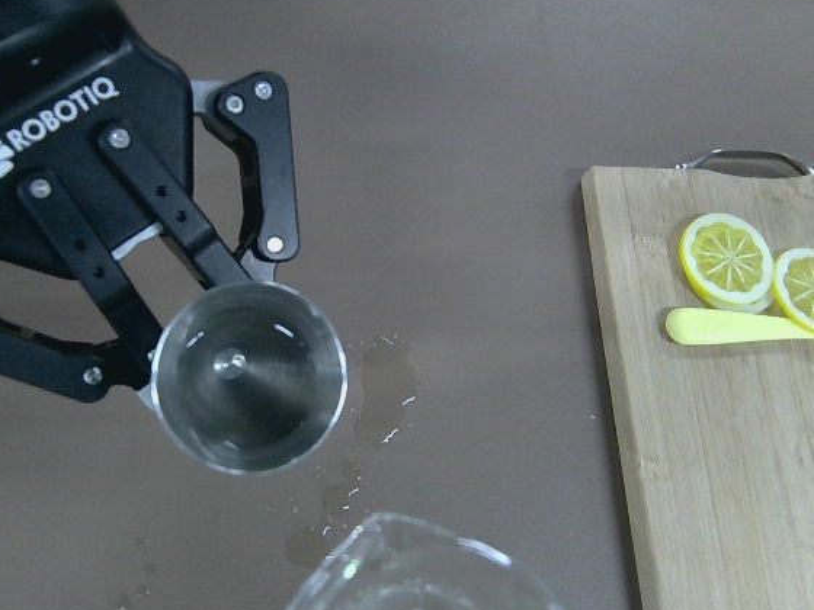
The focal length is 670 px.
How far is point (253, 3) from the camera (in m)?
0.436
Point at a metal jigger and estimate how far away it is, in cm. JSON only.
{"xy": [250, 359], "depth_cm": 18.5}
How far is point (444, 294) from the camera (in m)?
0.396
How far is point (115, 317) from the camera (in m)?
0.198
